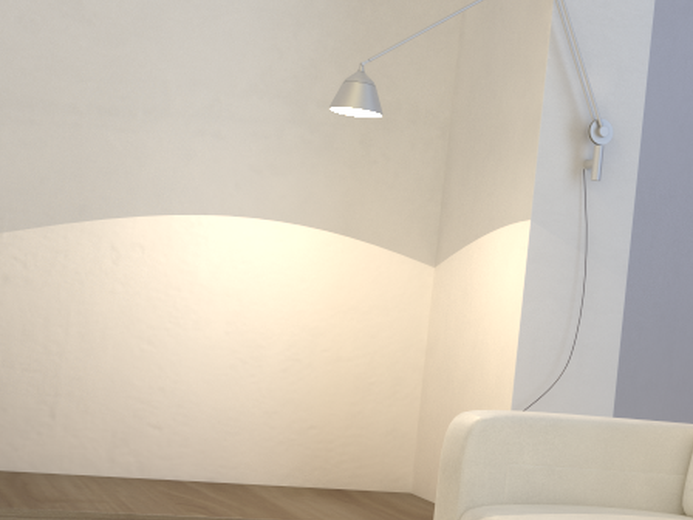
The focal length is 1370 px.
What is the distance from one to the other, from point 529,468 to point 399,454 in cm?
170

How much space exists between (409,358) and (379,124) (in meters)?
0.81

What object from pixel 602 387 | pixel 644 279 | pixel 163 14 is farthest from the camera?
pixel 644 279

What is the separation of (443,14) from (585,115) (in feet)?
2.75

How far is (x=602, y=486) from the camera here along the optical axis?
121 inches

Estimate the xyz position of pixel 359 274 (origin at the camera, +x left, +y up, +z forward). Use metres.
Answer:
(-0.05, -0.05, 4.65)

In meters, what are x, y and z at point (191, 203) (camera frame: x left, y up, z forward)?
(0.50, 0.18, 4.47)

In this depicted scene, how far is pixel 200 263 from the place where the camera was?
176 inches

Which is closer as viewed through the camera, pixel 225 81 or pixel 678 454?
pixel 678 454

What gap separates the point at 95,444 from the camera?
4.37 meters

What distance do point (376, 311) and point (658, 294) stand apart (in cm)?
220

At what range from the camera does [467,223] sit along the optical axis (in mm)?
4512

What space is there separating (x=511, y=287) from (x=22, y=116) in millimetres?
1589

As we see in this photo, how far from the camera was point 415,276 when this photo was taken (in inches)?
186

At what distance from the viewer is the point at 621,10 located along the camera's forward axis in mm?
4175

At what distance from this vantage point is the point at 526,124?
4.17 m

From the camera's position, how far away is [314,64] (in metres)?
4.60

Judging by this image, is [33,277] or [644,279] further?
[644,279]

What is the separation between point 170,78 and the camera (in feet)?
14.6

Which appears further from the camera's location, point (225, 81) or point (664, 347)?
point (664, 347)

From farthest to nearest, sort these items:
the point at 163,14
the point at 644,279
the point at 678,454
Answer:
1. the point at 644,279
2. the point at 163,14
3. the point at 678,454

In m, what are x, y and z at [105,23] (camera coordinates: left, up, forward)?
(0.75, 0.74, 4.38)

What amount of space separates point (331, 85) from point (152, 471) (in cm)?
139
